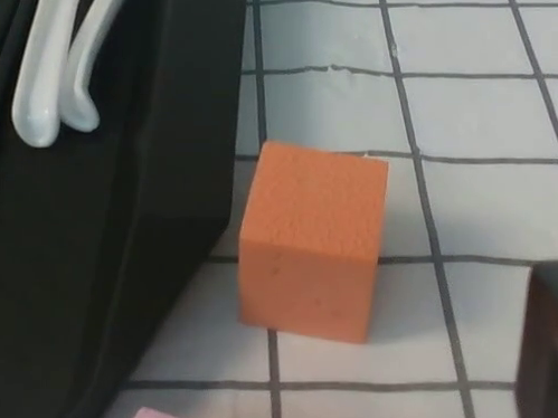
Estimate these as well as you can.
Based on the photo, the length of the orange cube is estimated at 2 inches.
